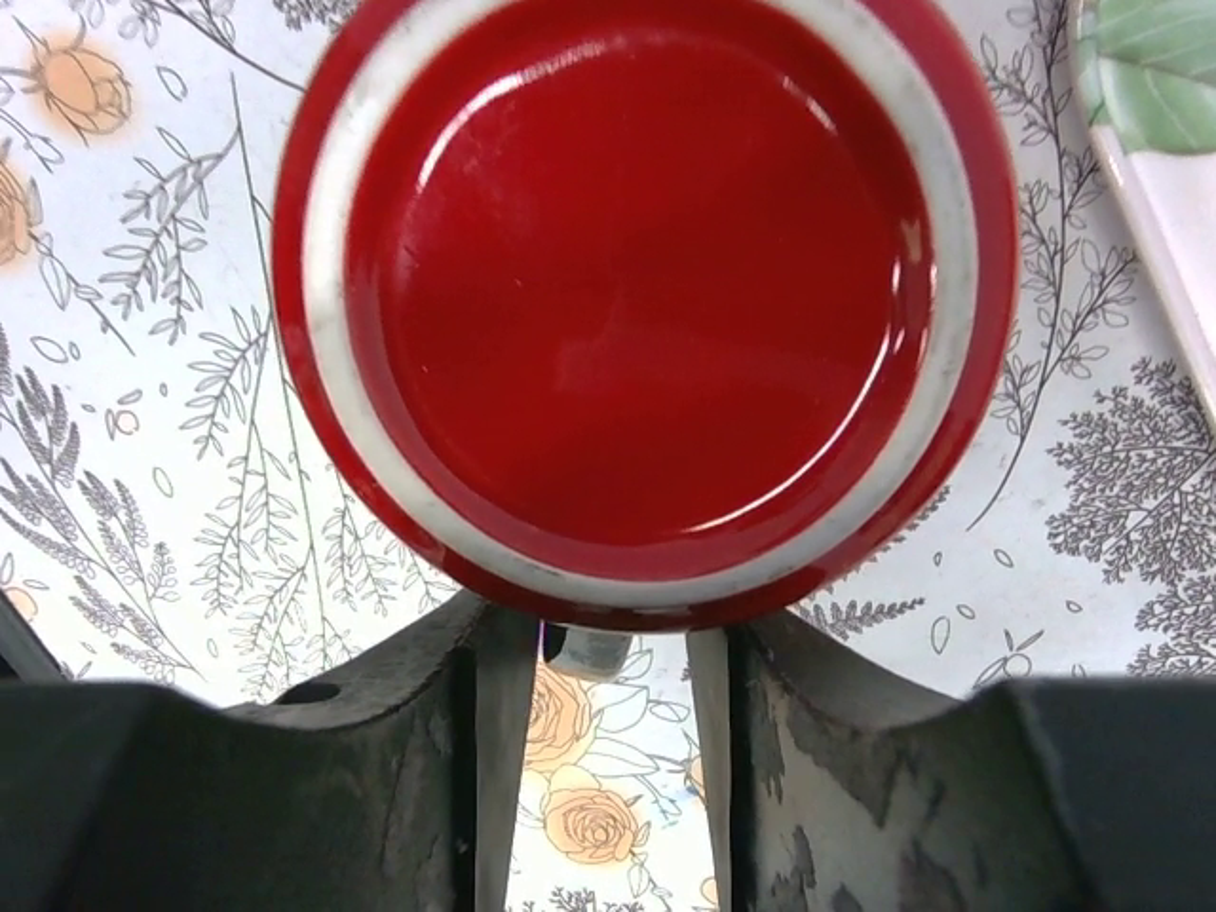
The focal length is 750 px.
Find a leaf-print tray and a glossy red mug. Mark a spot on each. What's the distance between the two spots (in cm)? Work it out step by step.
Leaf-print tray: at (1146, 52), depth ≈ 13.5 cm
Glossy red mug: at (648, 276), depth ≈ 8.0 cm
Gap across the image ≈ 10.9 cm
Depth gap = 13.5 - 8.0 = 5.5 cm
Straight-line distance = √(gap across the image² + depth gap²) = √(10.9² + 5.5²) = 12.2 cm
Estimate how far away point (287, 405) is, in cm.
17.5
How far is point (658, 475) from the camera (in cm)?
8.5
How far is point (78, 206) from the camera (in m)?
0.17
